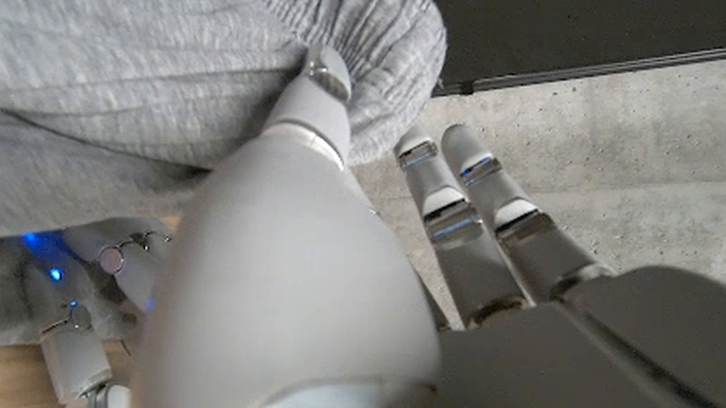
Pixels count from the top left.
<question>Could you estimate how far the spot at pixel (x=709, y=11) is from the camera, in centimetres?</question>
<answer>Roughly 63.9 cm.</answer>
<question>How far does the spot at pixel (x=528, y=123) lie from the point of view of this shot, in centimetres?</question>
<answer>It's roughly 85.2 cm from the lens.</answer>
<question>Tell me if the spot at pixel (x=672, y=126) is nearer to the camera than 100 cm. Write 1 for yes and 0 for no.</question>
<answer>1</answer>
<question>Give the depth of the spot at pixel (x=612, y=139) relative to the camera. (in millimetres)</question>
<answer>Maybe 818 mm.</answer>
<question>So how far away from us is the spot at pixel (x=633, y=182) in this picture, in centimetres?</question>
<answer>Roughly 79.4 cm.</answer>
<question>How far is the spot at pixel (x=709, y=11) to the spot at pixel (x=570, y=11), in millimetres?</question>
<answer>Roughly 188 mm.</answer>
